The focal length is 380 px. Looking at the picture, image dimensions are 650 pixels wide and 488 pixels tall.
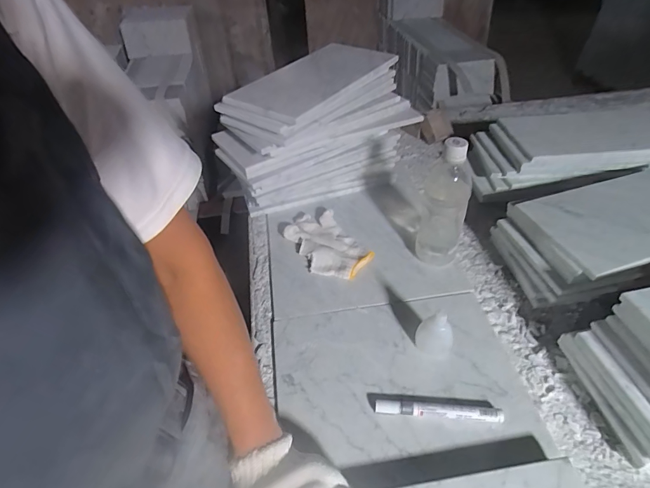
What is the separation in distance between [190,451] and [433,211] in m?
0.425

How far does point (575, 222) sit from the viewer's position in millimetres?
546

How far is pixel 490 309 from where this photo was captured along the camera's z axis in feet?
1.874

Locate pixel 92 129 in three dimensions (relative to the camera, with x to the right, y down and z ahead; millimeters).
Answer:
(-136, -67, 224)

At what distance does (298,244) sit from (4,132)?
1.686 feet

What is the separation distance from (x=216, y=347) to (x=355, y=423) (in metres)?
0.199

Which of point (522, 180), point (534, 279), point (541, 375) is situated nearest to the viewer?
point (541, 375)

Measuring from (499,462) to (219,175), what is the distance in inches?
63.74

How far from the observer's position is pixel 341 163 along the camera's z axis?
73.8 cm

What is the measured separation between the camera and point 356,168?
754 millimetres

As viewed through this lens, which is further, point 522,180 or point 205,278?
point 522,180

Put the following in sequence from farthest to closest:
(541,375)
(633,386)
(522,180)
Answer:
(522,180) → (541,375) → (633,386)

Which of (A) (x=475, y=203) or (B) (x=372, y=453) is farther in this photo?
(A) (x=475, y=203)

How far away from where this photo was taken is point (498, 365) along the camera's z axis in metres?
0.494

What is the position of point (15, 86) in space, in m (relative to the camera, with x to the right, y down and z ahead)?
(-0.139, -0.071, 0.171)

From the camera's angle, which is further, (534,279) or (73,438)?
(534,279)

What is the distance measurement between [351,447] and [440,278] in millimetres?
287

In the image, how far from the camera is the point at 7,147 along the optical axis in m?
0.161

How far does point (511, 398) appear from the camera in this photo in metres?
0.465

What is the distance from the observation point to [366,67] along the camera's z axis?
0.675 m

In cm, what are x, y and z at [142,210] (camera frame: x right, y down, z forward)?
(-13.0, -2.4, 27.3)

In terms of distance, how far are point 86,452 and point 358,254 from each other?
1.596ft

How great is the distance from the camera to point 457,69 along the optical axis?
1655 mm
